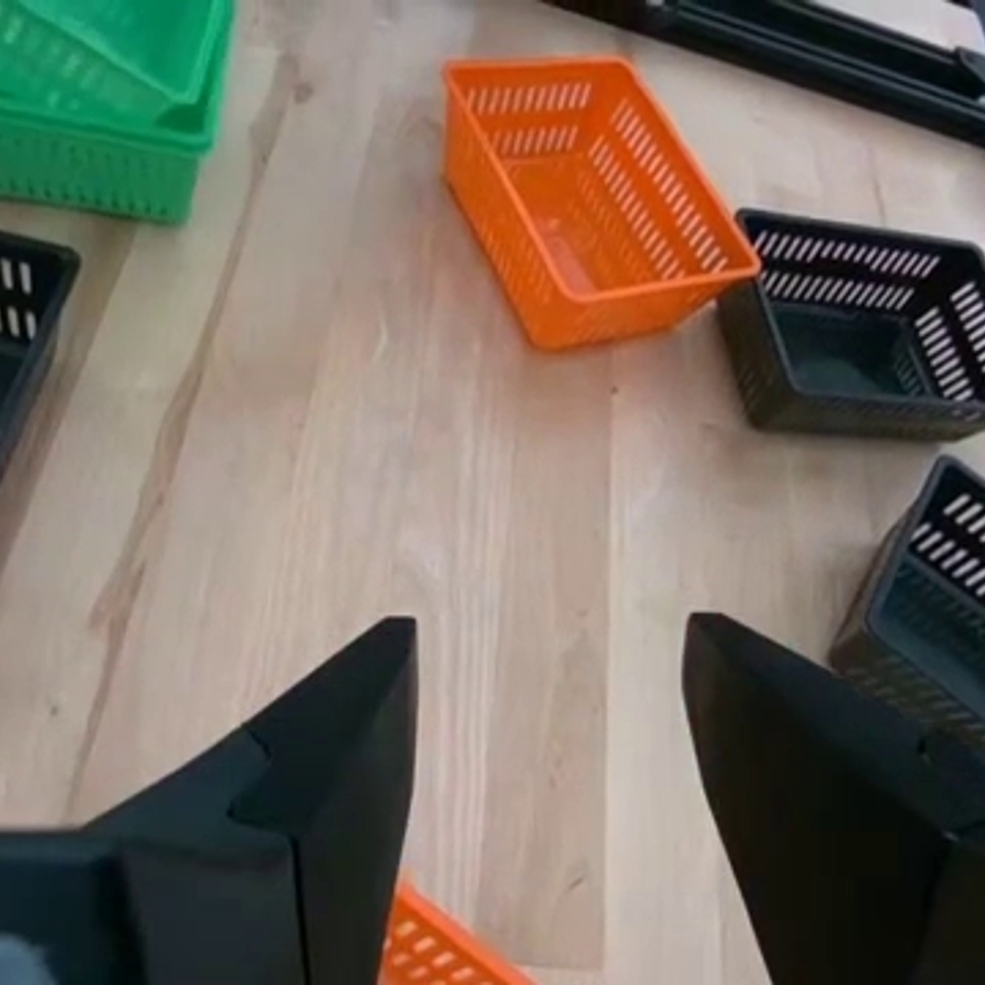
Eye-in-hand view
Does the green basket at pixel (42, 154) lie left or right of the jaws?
left

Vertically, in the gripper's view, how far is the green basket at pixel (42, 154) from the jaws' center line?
up 6 cm

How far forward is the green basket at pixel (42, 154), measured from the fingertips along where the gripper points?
approx. 29 cm

